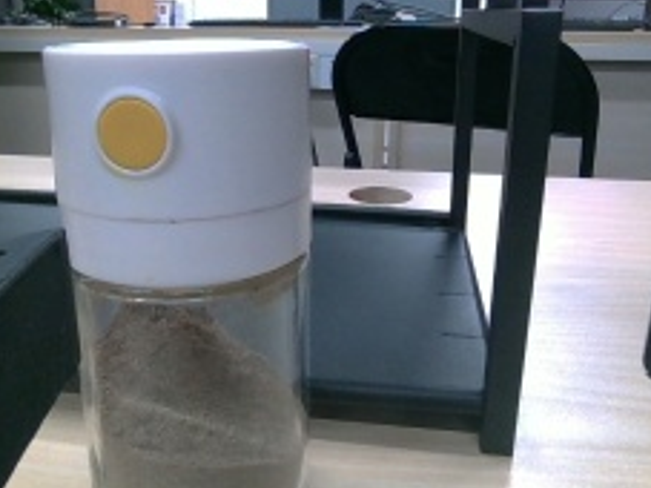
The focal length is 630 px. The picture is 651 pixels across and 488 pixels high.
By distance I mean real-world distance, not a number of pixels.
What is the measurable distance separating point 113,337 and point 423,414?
0.467 ft

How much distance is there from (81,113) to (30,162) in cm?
65.8

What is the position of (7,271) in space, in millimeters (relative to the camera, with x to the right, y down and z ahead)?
(-40, 3, 78)

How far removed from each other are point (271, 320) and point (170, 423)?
0.128 ft

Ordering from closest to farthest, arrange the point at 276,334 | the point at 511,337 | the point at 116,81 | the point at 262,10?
the point at 116,81 < the point at 276,334 < the point at 511,337 < the point at 262,10

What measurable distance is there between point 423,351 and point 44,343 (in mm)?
218

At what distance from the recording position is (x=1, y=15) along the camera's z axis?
1786 mm

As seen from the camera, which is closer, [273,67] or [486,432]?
[273,67]

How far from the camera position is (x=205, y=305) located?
0.16 m

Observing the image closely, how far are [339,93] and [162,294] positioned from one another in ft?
3.53

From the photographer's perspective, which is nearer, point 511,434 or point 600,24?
point 511,434

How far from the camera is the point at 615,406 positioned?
0.28 metres

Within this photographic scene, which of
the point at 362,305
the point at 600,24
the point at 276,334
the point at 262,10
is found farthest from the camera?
the point at 262,10

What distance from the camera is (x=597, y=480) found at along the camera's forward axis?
23.4 centimetres

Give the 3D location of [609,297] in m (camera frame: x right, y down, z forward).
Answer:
(0.173, 0.032, 0.388)

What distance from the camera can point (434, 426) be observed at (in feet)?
0.85

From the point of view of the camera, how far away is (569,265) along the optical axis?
0.44 meters

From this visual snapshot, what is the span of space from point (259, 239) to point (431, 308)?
0.619ft

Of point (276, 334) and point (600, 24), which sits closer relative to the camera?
point (276, 334)

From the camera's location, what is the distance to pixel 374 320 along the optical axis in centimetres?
31.2

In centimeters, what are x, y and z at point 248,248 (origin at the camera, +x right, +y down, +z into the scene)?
(-1.9, 0.1, 15.3)

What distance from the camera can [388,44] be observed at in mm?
1099

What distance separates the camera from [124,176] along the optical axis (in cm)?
14.2
